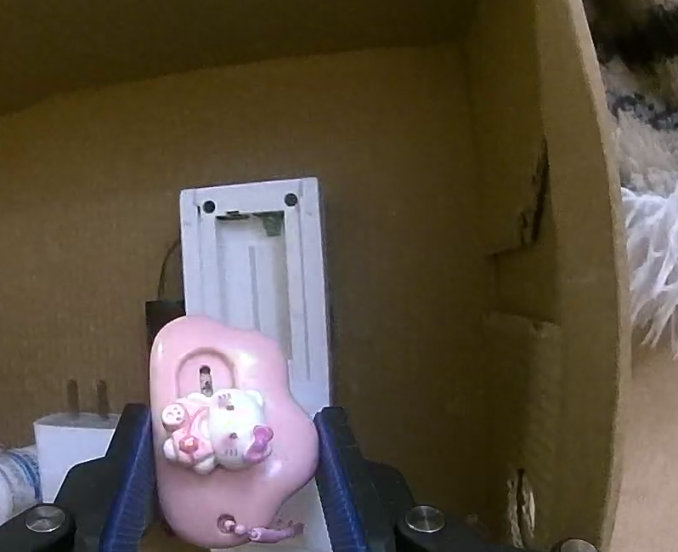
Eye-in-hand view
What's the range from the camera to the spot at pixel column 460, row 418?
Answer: 17.0cm
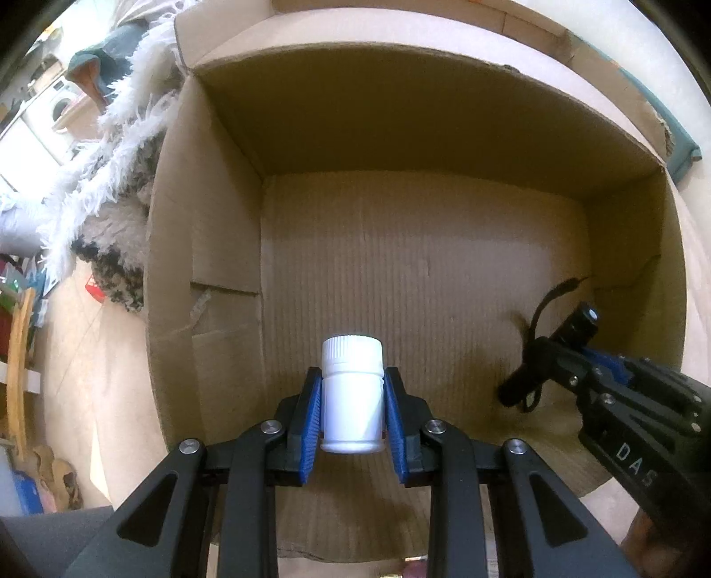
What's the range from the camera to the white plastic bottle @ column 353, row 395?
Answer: 9.6cm
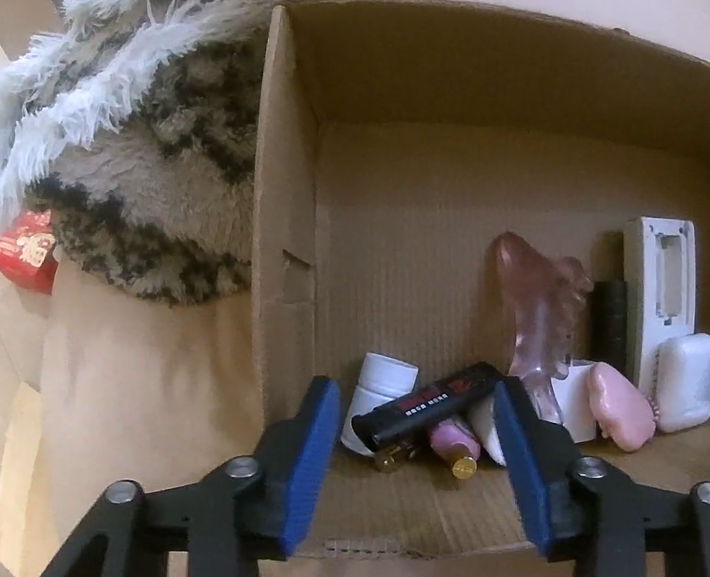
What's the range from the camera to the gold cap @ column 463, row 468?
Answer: 15.2cm
